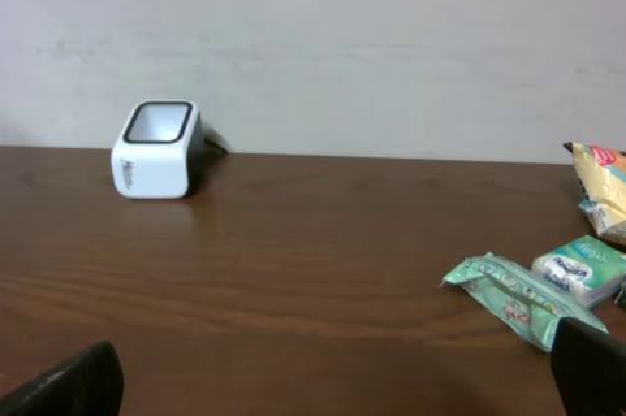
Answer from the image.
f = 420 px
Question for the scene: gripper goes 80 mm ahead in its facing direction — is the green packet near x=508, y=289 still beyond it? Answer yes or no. Yes.
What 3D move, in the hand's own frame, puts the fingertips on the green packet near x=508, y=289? Right: 134 mm / down: 108 mm / forward: 188 mm.
